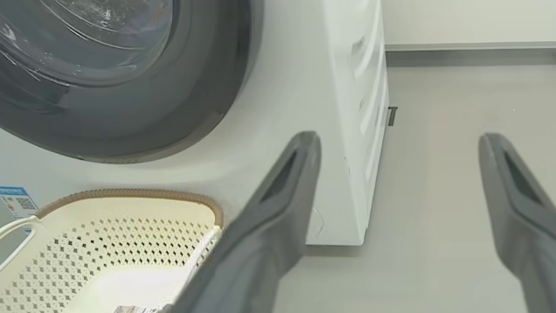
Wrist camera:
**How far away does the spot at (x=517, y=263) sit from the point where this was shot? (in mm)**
Approximately 77 mm

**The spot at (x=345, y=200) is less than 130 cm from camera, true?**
Yes

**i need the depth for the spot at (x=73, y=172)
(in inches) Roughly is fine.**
Approximately 26 in

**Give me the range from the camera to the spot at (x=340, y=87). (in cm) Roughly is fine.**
Approximately 47 cm

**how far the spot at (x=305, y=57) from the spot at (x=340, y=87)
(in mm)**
Approximately 55 mm

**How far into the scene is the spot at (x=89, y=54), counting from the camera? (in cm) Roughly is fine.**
Approximately 56 cm

